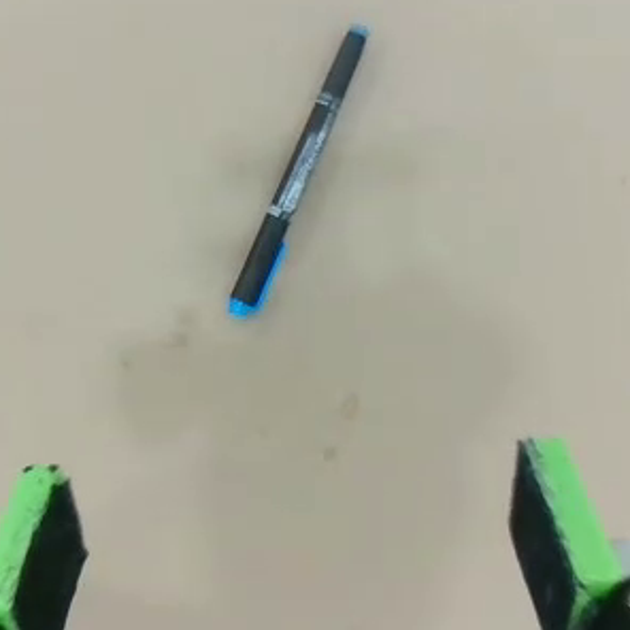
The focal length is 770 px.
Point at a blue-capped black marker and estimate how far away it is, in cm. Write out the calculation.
Pixel: (269, 245)
Edges: (240, 315), (359, 25)
Apparent size = √((359 − 240)² + (315 − 25)²) = 313 px
Physical size ≈ 13.2 cm
Distance from the camera = focal length × physical size ÷ apparent size = 770 × 13.2 ÷ 313 = 32.5 cm
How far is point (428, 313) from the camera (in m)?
0.331
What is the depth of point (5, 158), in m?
0.316
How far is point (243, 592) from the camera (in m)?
0.336
